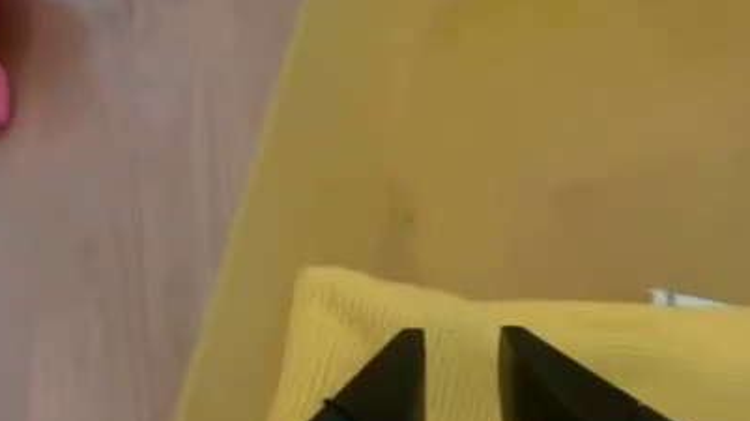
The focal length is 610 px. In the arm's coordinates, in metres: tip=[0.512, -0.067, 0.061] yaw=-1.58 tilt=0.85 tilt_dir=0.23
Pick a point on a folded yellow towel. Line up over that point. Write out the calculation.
Folded yellow towel: at (735, 414)
Going straight down, the gripper lands at: (483, 386)
Gap right in the image ≈ 0.054 m
Gap up in the image ≈ -0.006 m
Image right, in the arm's axes = (cos(yaw), sin(yaw)) = (cos(-1.58), sin(-1.58)) = (-0.009, -1.000)
Image up, in the arm's axes = (-sin(yaw), cos(yaw)) = (1.000, -0.009)
Move = gap right × image right + gap up × image up = 0.054 × (-0.009, -1.000) + (-0.006) × (1.000, -0.009) = (-0.006, -0.054) m
New position = tip + move = (0.512, -0.067) + (-0.006, -0.054) = (0.506, -0.121) m
Length of the move = √((-0.006)² + (-0.054)²) = 0.054 m
Lined up before the move (within 0.02 m)? 0.054 ≥ 0.02, so no
